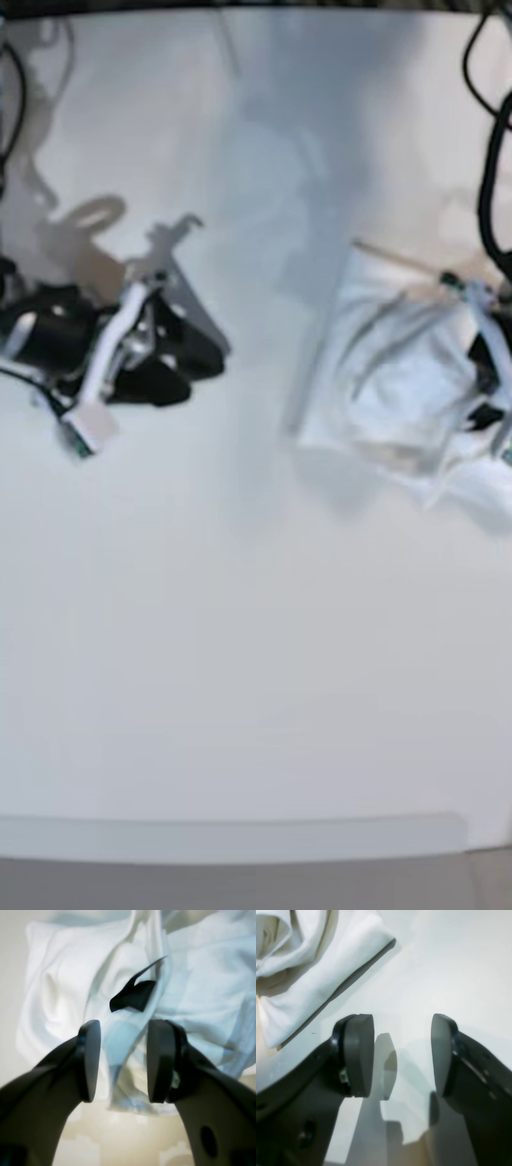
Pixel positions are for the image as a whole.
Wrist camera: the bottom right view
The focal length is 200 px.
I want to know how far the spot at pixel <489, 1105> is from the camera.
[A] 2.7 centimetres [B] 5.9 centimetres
[B]
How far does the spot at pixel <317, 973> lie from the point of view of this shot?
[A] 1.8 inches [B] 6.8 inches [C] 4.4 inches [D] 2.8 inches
[B]
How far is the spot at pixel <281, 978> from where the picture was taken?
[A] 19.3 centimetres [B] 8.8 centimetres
[A]
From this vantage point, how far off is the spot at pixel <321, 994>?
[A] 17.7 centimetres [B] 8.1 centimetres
[A]
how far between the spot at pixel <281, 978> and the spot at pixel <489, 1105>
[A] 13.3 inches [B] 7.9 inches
[B]
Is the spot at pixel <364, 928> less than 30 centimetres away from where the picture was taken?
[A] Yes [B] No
[A]
